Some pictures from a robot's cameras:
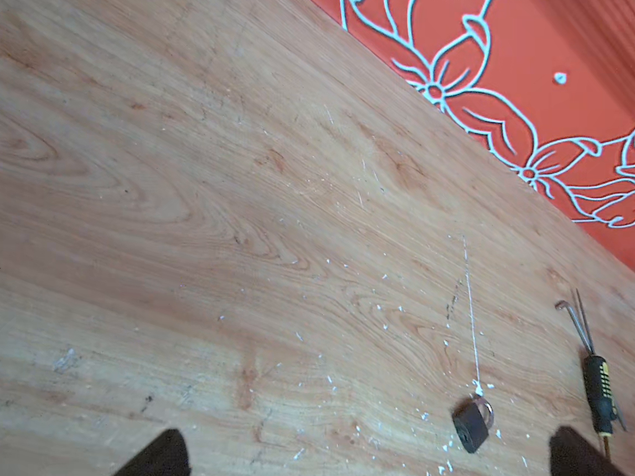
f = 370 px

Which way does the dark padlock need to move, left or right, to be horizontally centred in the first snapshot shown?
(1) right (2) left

2

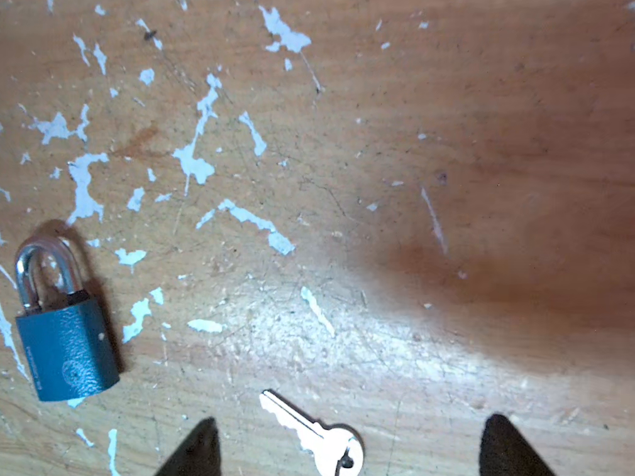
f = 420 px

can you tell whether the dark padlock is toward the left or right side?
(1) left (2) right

1

